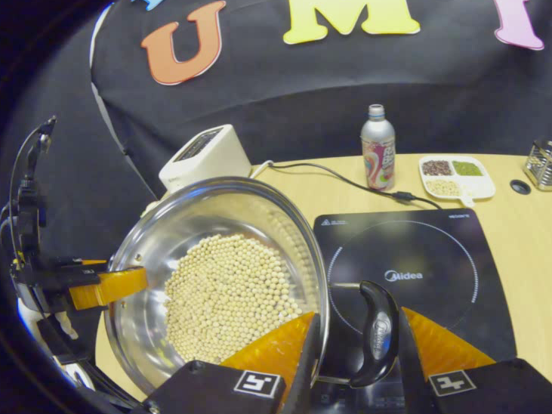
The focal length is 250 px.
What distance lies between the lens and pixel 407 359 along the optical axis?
2.91 inches

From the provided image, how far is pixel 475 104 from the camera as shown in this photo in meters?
0.463

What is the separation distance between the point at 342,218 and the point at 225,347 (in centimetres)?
29.8

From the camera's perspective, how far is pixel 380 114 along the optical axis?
0.381 m

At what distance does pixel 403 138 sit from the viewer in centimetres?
63.2

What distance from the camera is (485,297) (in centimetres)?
19.6

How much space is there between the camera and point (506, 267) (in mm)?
241

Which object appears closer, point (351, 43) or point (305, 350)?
point (305, 350)

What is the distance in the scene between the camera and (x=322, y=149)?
0.747 metres

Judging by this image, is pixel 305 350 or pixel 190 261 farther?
pixel 190 261

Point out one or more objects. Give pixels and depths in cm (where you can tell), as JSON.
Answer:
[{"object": "divided snack tray", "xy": [456, 177], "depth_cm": 41.8}, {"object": "drink bottle", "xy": [377, 150], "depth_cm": 41.9}, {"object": "wooden table", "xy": [548, 281], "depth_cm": 17.8}, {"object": "wire holder", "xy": [543, 165]}, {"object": "black cord", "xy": [337, 175]}, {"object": "black induction cooktop", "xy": [427, 259], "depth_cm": 27.8}]

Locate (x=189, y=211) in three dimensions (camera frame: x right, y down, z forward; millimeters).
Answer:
(-102, 5, 270)

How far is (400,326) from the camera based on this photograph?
103mm

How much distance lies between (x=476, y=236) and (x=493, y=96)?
1.753 feet

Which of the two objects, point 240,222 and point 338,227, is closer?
point 240,222

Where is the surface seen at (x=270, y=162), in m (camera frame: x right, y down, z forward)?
(-0.020, -0.147, 0.721)

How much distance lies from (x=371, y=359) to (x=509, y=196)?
19.83 inches

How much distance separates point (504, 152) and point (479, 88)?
0.914 feet
